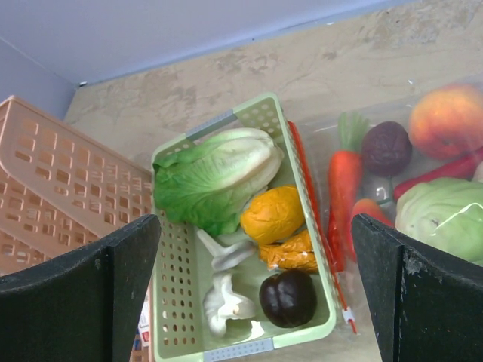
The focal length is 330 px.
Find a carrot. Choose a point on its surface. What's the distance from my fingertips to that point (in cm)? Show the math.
Where the fingertips would meet: pixel (254, 220), depth ≈ 15.0 cm
Carrot: pixel (344, 167), depth ≈ 37.9 cm
Forward = object depth - fingertip depth = 37.9 - 15.0 = 22.9 cm
Right of the fingertips ≈ 10.2 cm
Down from the fingertips ≈ -3.6 cm
Straight-line distance = √(forward² + right² + down²) = √(22.9² + 10.2² + (-3.6)²) = 25.3 cm
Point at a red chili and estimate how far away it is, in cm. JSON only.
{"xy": [459, 169], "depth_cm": 32.8}
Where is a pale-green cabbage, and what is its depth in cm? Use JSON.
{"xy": [457, 214], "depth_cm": 25.8}
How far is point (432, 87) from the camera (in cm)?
40.7
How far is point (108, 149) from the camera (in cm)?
40.5
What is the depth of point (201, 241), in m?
0.47
